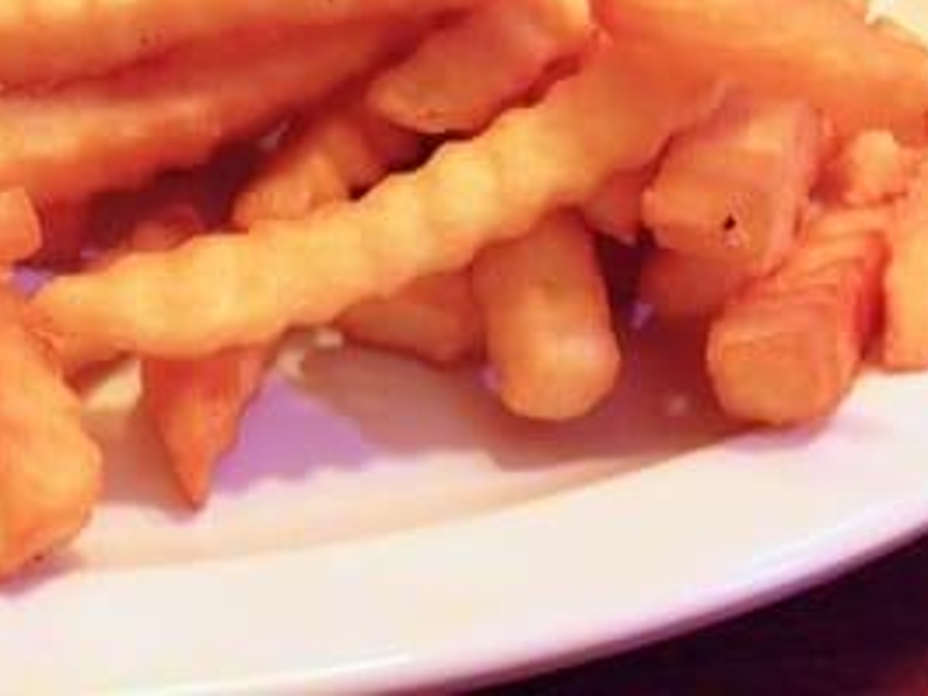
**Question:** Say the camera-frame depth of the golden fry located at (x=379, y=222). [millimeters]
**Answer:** I'd estimate 339 millimeters.

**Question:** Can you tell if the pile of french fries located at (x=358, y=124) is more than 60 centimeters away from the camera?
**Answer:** No

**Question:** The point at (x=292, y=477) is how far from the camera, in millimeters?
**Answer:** It's 356 millimeters away.

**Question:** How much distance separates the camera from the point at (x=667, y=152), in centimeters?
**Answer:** Maybe 34.6 centimeters.

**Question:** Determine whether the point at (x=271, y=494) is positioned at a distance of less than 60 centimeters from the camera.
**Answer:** Yes

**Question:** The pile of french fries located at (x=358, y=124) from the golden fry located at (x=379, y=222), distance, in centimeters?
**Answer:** Estimated: 3.1 centimeters.

